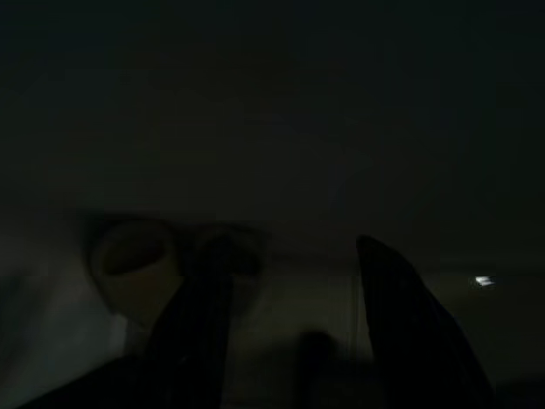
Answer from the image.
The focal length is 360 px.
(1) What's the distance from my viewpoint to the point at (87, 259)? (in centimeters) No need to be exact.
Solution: Approx. 41 centimeters
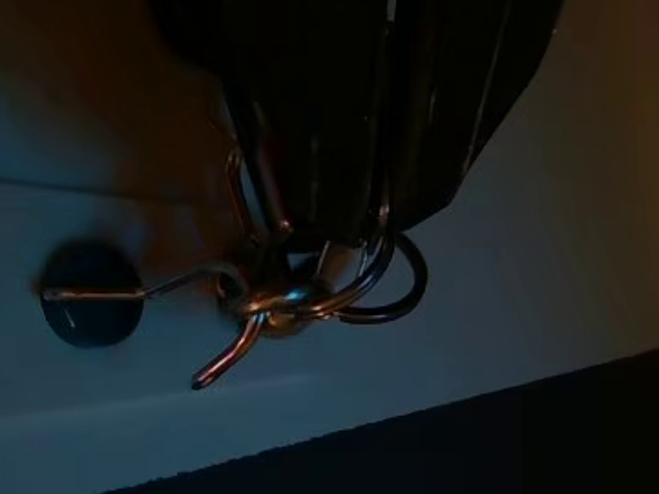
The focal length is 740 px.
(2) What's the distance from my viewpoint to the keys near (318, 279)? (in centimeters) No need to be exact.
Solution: Approx. 10 centimeters
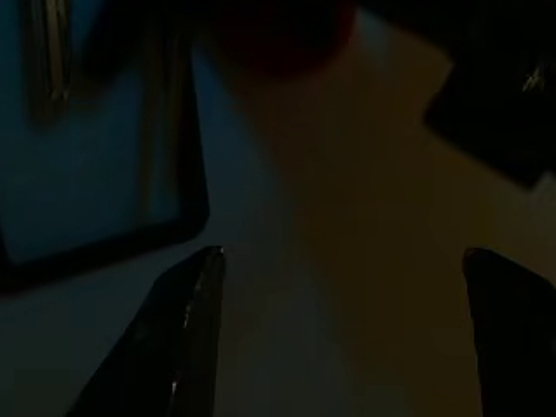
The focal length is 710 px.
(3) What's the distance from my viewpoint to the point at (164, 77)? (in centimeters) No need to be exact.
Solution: Approx. 17 centimeters
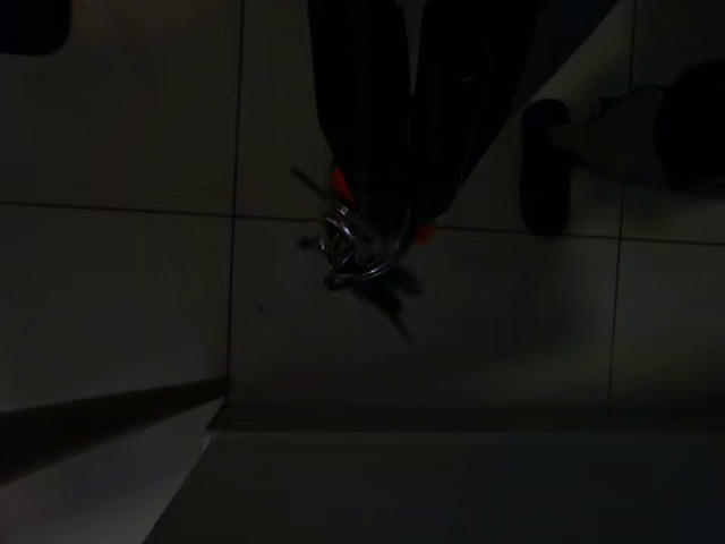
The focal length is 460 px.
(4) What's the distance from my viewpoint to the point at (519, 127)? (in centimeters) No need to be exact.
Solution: Approx. 67 centimeters
